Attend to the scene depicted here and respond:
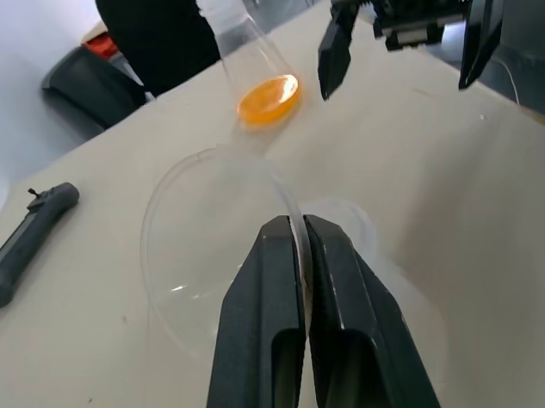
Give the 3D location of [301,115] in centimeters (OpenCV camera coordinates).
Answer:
(4.0, -12.2, 46.8)

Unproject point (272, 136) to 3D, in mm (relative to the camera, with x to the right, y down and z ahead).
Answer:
(0, -93, 466)

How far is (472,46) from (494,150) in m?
0.135

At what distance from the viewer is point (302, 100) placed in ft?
1.611

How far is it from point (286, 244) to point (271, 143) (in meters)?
0.393

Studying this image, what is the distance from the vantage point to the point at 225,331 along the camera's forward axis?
0.200 feet

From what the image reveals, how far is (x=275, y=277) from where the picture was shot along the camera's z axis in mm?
66

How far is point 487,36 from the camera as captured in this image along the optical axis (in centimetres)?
19.6

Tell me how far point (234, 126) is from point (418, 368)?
1.652 feet

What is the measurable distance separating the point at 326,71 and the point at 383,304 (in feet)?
0.718

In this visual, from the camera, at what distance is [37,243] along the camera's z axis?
1.739ft

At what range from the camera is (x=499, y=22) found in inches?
8.05

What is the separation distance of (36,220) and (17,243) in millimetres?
46

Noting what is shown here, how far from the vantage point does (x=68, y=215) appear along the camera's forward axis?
2.021 ft

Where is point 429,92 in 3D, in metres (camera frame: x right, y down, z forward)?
(0.180, -0.129, 0.390)

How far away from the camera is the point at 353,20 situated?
0.888 ft

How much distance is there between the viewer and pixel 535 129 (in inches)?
11.68
